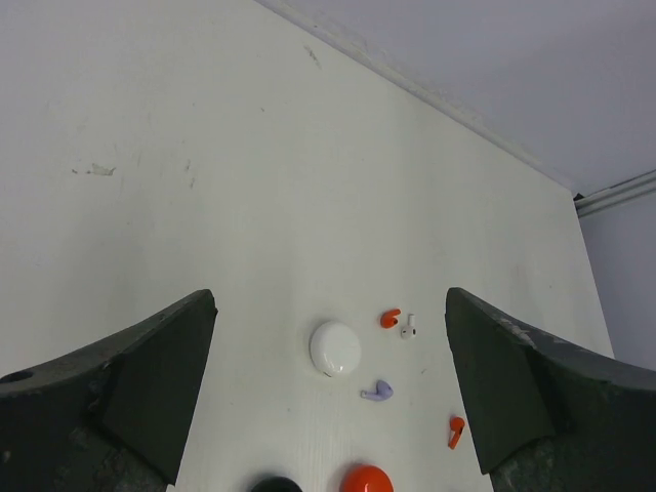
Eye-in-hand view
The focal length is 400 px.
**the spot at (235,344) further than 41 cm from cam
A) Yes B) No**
B) No

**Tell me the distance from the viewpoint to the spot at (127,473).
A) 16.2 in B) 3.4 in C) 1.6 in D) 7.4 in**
B) 3.4 in

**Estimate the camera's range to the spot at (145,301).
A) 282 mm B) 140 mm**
A) 282 mm

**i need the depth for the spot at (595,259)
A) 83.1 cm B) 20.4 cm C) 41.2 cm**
A) 83.1 cm

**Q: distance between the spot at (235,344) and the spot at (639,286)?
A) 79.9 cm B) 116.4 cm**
A) 79.9 cm

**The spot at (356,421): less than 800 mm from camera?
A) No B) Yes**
B) Yes

